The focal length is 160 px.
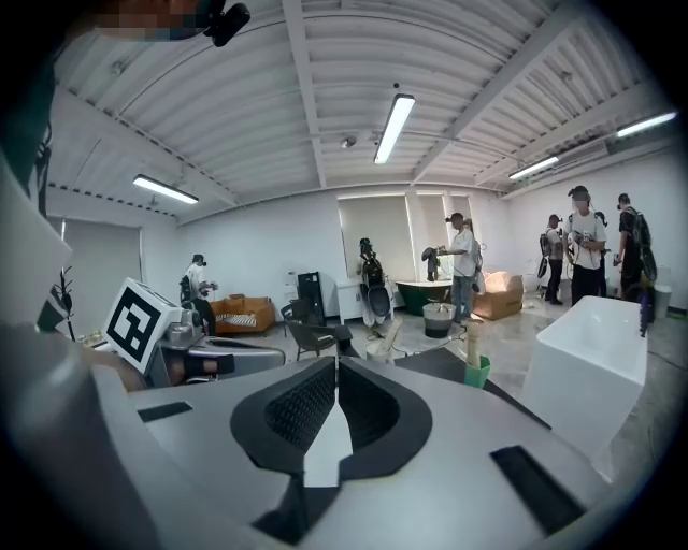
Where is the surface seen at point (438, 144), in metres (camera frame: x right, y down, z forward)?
(1.544, -2.087, 1.942)

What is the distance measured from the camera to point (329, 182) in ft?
9.63

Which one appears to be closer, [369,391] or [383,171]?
[369,391]

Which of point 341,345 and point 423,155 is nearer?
point 341,345

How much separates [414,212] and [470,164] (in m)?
1.63

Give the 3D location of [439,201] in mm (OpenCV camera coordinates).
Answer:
(2349, -1774, 3355)

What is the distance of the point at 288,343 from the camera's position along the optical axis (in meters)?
2.41

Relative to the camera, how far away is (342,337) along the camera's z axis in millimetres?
471

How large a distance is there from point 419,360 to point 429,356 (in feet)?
0.17

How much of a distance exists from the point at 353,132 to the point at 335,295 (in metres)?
2.75

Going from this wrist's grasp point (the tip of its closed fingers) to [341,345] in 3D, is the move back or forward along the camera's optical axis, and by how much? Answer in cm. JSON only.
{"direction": "forward", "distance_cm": 37.3}

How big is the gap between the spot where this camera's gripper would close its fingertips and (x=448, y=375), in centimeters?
54.4

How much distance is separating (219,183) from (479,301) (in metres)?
5.01

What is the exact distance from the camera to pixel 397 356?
1.77m

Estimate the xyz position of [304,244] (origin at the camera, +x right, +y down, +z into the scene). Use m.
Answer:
(-0.733, -0.625, 3.201)

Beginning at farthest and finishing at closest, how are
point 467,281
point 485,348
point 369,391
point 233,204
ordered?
1. point 233,204
2. point 467,281
3. point 485,348
4. point 369,391

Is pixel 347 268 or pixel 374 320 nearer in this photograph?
pixel 374 320

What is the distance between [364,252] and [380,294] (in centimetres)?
71.1

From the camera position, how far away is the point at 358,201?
3.28 meters

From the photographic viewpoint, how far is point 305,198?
10.337 feet

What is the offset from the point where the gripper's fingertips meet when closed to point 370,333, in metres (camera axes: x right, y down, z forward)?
(0.471, 0.873, 2.366)

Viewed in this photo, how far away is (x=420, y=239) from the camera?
131.90 inches

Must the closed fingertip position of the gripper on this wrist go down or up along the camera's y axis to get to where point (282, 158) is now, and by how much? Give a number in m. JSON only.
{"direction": "up", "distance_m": 1.856}

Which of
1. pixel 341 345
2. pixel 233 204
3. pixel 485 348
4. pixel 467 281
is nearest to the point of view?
pixel 341 345

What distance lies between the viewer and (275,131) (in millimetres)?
1547

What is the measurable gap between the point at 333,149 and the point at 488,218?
13.468 ft

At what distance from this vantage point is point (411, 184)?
3.12 metres
